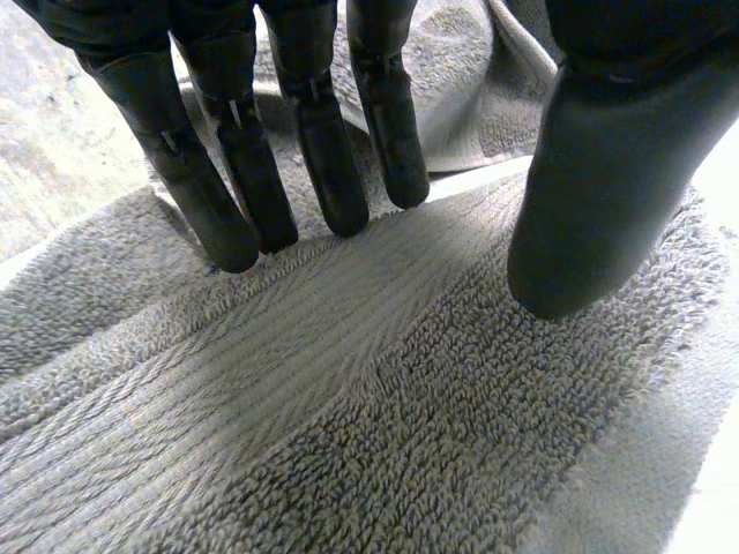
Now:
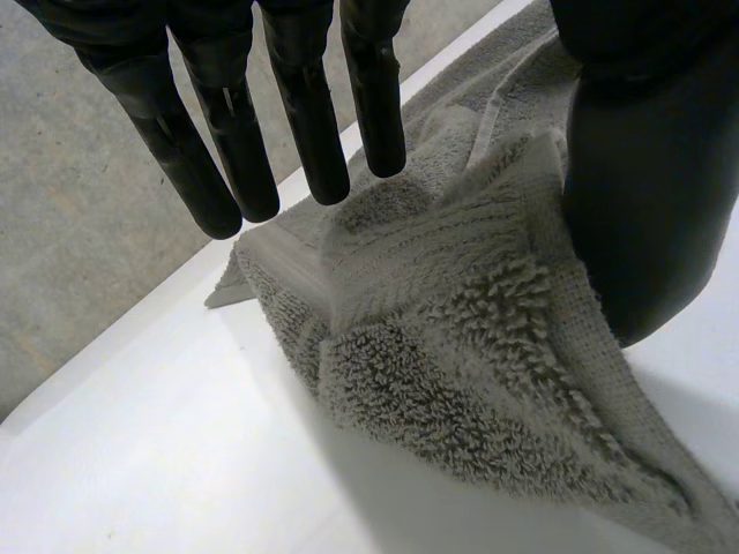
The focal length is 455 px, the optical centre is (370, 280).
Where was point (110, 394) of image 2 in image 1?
out of view
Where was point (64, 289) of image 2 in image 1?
out of view
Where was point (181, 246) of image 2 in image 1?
out of view
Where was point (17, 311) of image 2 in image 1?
out of view
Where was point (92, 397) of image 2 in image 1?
out of view
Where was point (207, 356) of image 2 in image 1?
out of view
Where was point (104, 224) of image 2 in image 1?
out of view
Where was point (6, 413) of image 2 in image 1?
out of view
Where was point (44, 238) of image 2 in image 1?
out of view
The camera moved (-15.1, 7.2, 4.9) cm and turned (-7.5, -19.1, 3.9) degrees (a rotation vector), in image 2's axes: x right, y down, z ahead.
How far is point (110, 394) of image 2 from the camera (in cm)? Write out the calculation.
In image 1: out of view, so can't triangulate
Depth ≈ 37.2 cm
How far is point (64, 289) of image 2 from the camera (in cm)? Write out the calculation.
In image 1: out of view, so can't triangulate
Depth ≈ 57.3 cm
